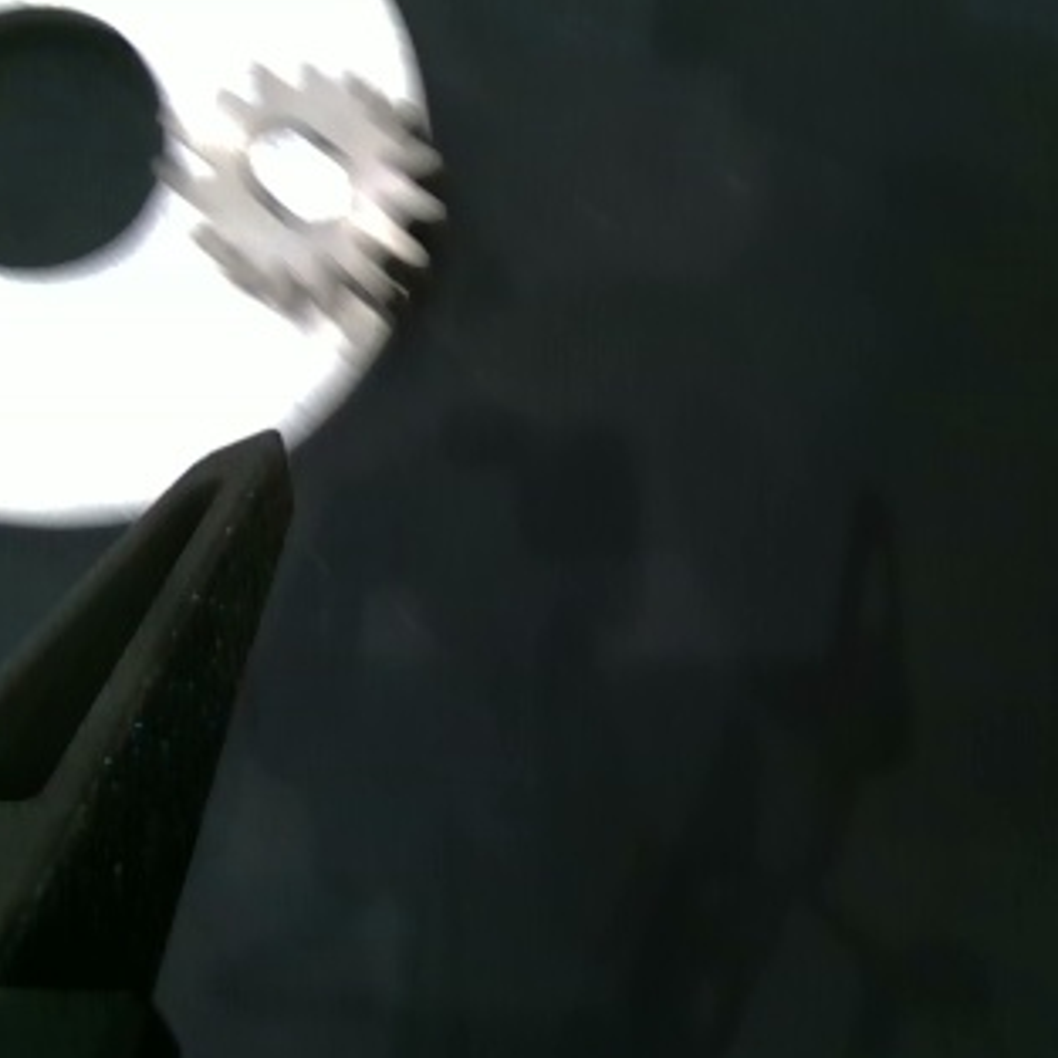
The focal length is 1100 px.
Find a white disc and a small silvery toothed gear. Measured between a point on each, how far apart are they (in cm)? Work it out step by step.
White disc: pixel (99, 366), depth ≈ 20.5 cm
Small silvery toothed gear: pixel (309, 245), depth ≈ 18.0 cm
Difference across the image ≈ 4.9 cm
Depth difference = 20.5 - 18.0 = 2.5 cm
Distance = √(difference across the image² + depth difference²) = √(4.9² + 2.5²) = 5.5 cm
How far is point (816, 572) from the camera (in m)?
0.226
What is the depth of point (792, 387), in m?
0.222
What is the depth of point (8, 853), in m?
0.072
